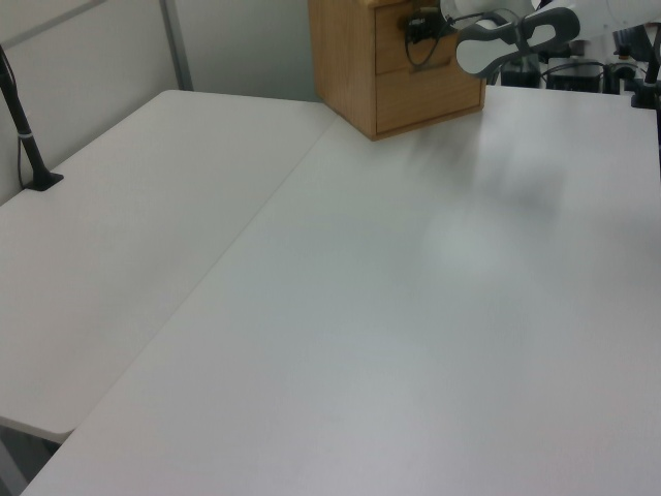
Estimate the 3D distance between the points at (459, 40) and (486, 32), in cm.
6.5
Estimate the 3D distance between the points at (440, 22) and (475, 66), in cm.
18.7
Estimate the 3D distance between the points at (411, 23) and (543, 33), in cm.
37.1
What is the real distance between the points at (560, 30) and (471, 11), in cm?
24.1
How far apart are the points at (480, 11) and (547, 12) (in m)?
0.198
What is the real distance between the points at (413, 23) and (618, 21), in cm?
46.9
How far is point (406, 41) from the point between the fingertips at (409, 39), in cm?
2.1
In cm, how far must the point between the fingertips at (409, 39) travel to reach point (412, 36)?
5.4
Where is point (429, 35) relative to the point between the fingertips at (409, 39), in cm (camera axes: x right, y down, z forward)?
3.8, 0.8, -5.2
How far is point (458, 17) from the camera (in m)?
1.264
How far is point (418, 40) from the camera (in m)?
1.464
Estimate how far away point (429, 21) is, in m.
1.342
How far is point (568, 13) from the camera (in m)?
1.028
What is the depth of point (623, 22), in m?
1.004
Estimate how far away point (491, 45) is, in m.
1.147
